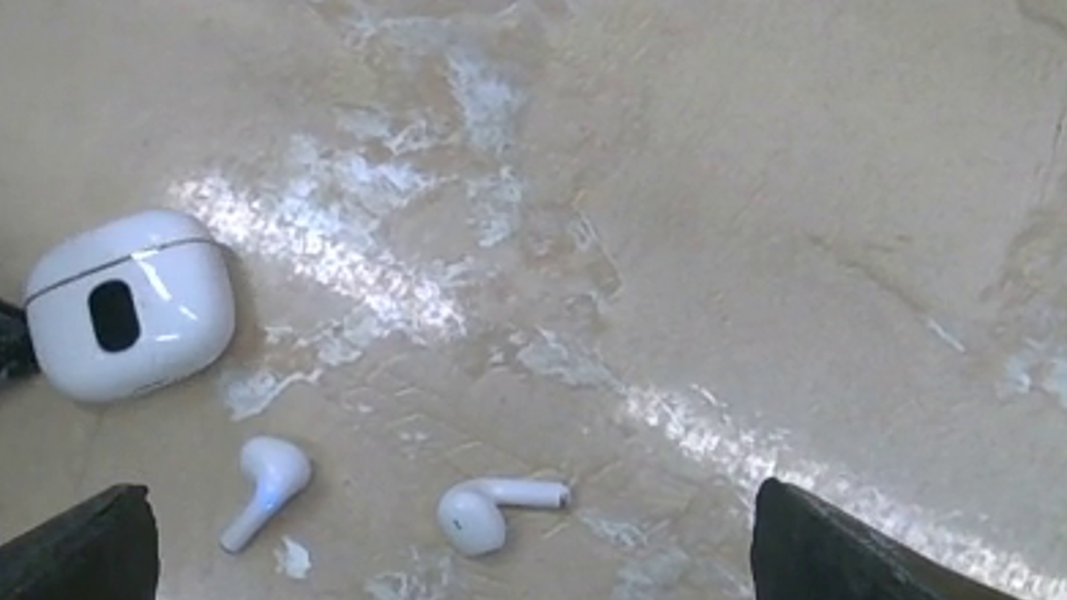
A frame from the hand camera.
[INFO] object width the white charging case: 5.2 cm.
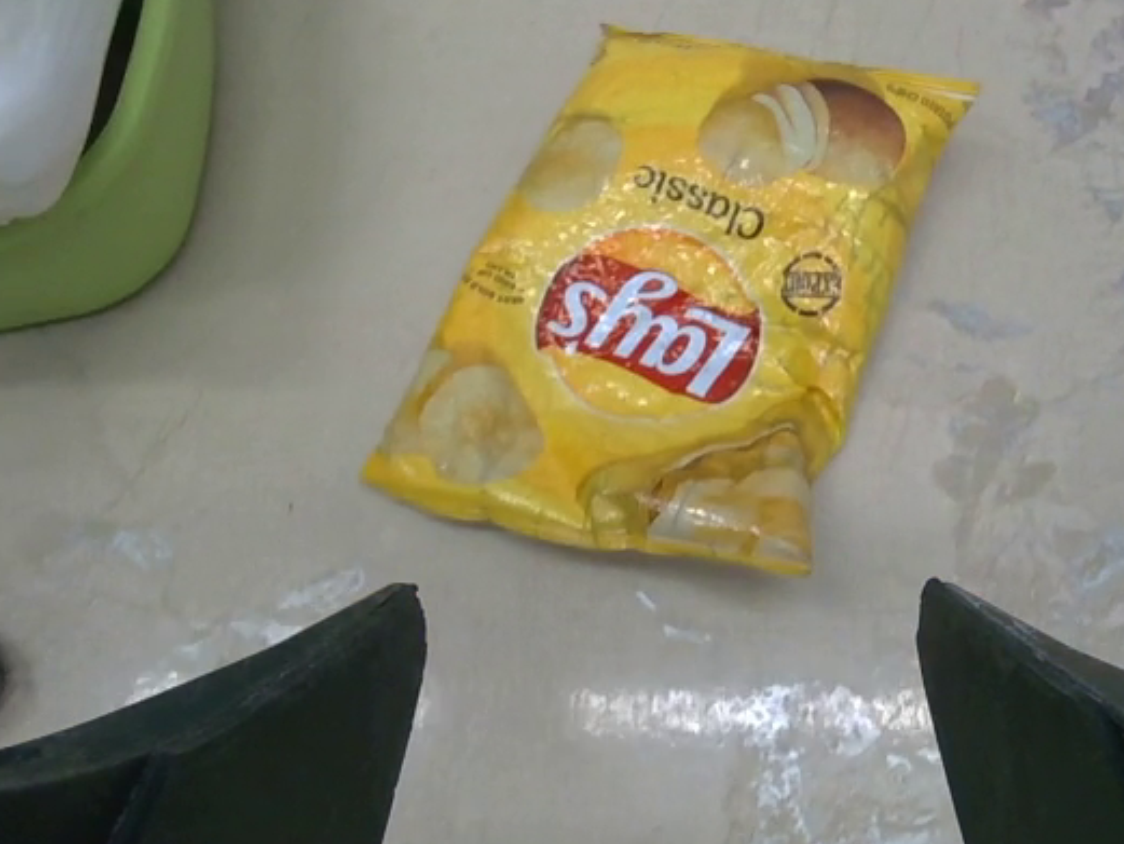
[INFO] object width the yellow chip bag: 15.6 cm.
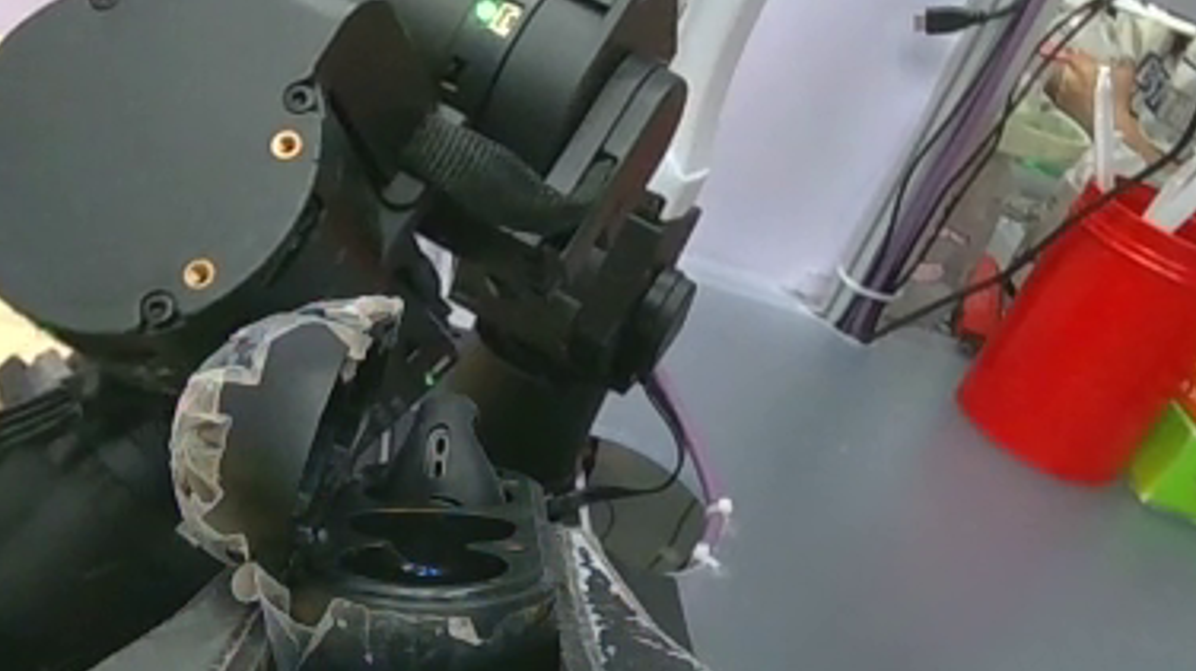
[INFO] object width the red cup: 10.0 cm.
